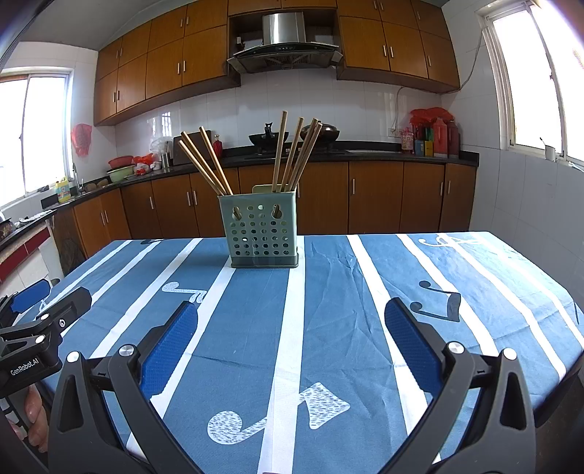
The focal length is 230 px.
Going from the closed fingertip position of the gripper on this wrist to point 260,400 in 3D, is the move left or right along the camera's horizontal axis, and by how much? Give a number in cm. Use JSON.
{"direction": "left", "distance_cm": 3.3}

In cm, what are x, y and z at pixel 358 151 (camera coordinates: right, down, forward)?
(62.4, -80.2, 193.6)

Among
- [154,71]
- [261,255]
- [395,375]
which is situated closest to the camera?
[395,375]

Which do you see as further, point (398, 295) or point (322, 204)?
point (322, 204)

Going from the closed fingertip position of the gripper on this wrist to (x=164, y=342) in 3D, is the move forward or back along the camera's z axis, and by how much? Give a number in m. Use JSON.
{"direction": "back", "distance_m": 0.055}

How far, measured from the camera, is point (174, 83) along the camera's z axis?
54.89 inches

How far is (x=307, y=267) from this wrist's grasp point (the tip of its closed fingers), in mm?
295

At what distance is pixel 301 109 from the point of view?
5.969 feet

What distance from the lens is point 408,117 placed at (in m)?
1.765

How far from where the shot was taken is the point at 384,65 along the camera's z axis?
51.17 inches

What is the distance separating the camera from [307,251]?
1.584 feet

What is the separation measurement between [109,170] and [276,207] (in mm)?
2455

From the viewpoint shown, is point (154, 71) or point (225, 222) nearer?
point (225, 222)

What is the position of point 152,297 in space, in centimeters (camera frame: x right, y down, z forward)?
(-24.8, 10.7, 33.6)

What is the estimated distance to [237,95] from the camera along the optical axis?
5.846ft

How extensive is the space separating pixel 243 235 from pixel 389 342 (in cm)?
29.7

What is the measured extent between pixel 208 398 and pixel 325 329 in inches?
6.60

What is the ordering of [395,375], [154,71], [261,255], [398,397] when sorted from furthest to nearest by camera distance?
[154,71] > [261,255] > [395,375] > [398,397]

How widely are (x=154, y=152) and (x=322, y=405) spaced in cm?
250.1

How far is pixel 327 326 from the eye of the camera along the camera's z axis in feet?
0.909

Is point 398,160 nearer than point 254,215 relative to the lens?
No

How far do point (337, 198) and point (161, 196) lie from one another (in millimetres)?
1376

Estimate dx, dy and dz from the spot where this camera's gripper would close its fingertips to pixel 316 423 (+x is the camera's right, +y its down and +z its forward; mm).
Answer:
(22, 136, 25)

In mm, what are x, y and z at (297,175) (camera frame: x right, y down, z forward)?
(9, -97, 346)

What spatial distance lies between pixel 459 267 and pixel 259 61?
193.4cm

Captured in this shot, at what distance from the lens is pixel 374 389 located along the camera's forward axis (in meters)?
0.181

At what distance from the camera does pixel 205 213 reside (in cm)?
162.7
